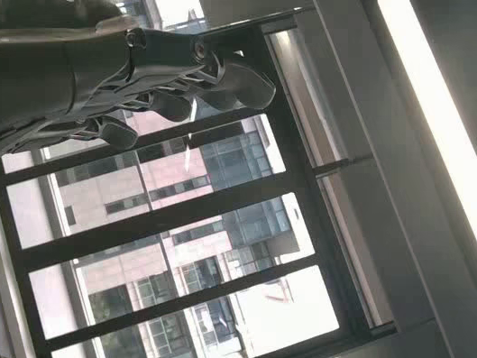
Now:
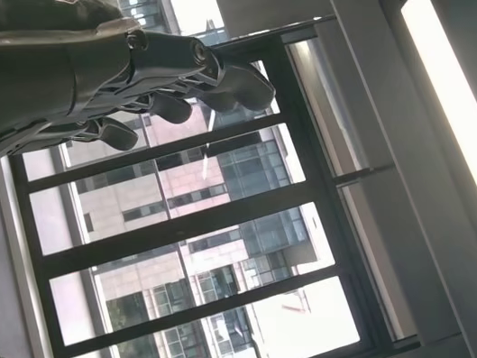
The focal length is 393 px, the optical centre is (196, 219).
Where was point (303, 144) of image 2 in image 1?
[283, 135]
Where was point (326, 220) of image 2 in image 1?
[306, 210]
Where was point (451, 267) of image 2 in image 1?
[427, 255]
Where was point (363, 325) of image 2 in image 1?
[342, 312]
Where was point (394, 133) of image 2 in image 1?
[372, 124]
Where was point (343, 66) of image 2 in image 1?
[323, 57]
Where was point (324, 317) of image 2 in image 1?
[306, 306]
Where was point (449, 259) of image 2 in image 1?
[425, 247]
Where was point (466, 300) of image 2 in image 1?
[442, 287]
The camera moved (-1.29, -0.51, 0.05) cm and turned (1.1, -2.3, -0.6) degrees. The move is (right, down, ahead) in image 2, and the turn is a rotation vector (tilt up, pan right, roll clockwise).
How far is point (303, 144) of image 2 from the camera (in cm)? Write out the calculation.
Match in image 1: (283, 135)
Lens distortion: small
Without the rotation = (283, 135) rotated by (-1.1, 2.3, 0.6) degrees = (300, 143)
Disparity in x = 300 - 303 = -3 px, too small to triangulate
Depth by eye ≈ 204.6 cm
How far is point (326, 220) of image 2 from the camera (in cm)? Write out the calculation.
Match in image 1: (306, 210)
Lens distortion: small
Without the rotation = (306, 210) rotated by (-1.1, 2.3, 0.6) degrees = (323, 219)
Disparity in x = 323 - 326 = -3 px, too small to triangulate
Depth by eye ≈ 207.2 cm
